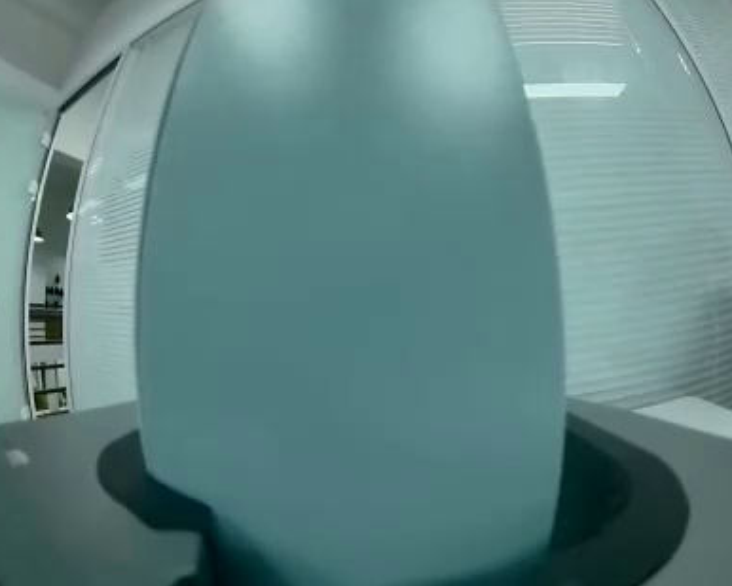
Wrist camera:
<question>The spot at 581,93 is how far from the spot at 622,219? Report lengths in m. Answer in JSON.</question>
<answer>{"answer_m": 0.294}</answer>
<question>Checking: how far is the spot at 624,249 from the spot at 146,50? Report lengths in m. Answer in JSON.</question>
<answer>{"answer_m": 1.968}</answer>
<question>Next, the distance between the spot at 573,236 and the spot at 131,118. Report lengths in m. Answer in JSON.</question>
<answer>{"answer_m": 1.529}</answer>
